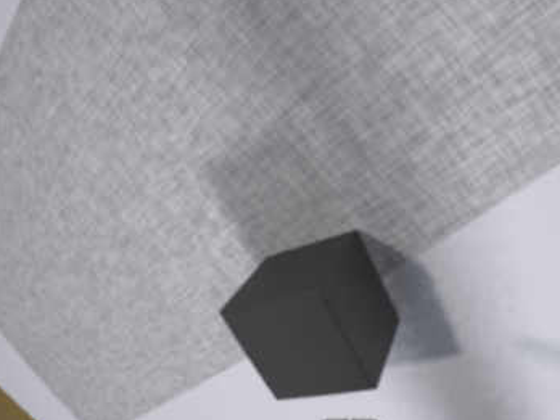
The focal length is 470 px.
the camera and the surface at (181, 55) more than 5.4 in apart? Yes.
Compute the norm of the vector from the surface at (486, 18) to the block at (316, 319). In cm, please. Around 13.3 cm.
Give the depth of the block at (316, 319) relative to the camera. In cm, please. Around 17.9 cm.
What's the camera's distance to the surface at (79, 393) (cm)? Around 41.6 cm.
